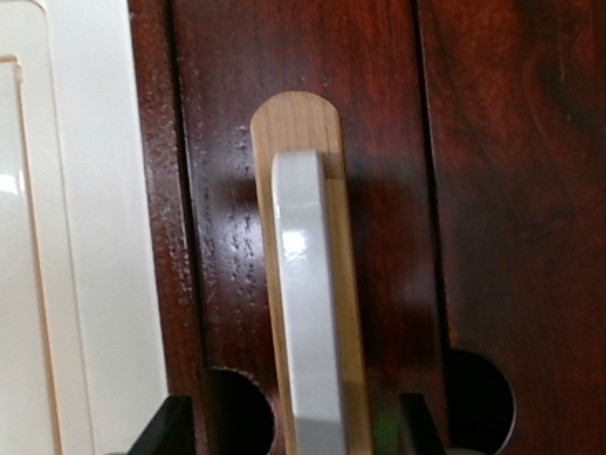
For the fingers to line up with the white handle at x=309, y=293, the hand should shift 0.007 meters right.
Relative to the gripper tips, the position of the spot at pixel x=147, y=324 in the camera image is higher.
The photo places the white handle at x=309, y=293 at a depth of 0.148 meters.
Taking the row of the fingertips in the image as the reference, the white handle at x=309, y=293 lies above it.
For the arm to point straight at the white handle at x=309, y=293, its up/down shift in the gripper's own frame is 0.034 meters up.
